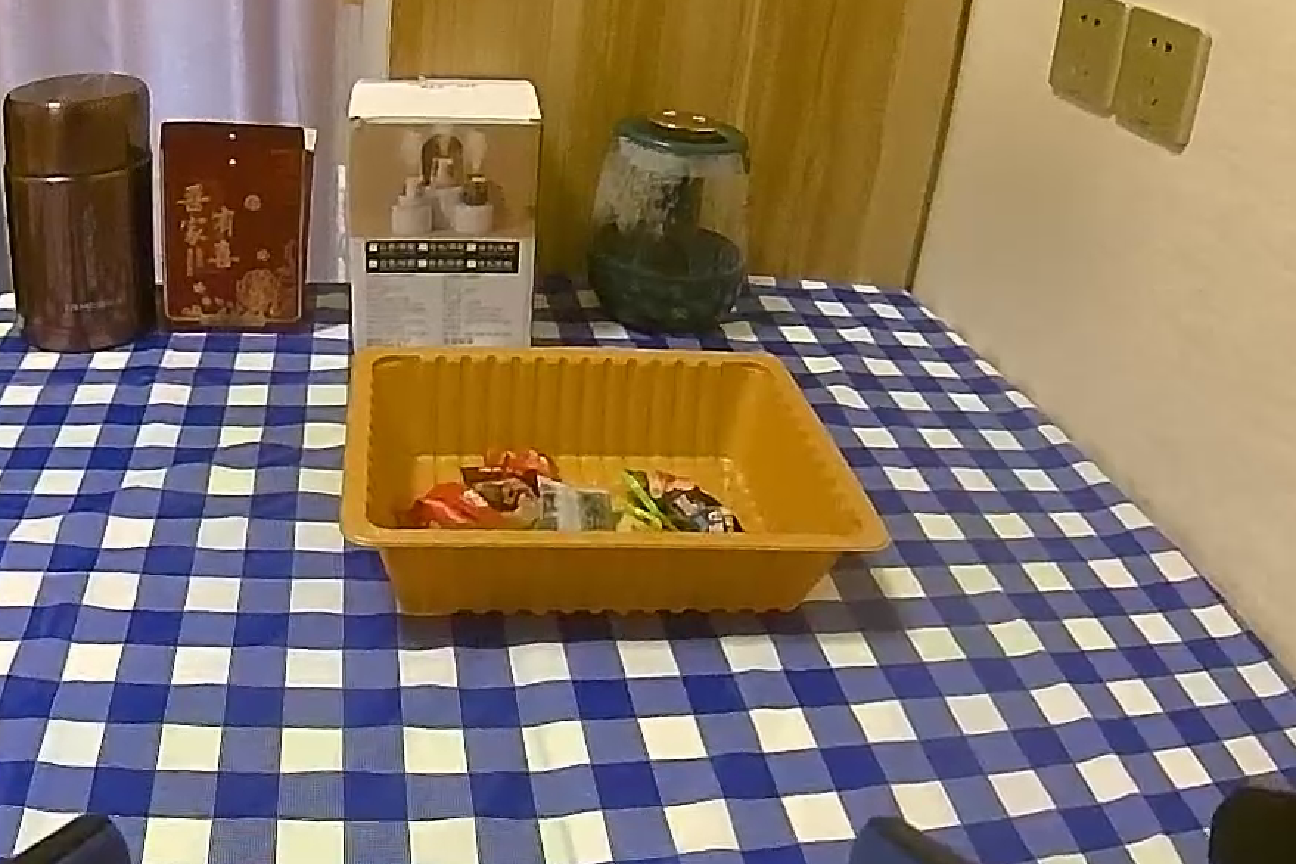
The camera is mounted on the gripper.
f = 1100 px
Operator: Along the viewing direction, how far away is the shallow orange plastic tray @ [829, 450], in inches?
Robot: 24.0 inches
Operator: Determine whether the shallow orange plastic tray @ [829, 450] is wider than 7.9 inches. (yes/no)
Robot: yes
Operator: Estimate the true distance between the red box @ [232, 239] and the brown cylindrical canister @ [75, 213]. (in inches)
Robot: 4.7 inches
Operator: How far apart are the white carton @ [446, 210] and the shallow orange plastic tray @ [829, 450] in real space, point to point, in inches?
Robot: 12.9 inches
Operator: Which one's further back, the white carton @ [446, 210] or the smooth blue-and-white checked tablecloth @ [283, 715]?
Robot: the white carton
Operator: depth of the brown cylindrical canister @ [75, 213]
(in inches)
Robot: 28.8 inches
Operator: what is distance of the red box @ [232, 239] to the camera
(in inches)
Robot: 30.8 inches
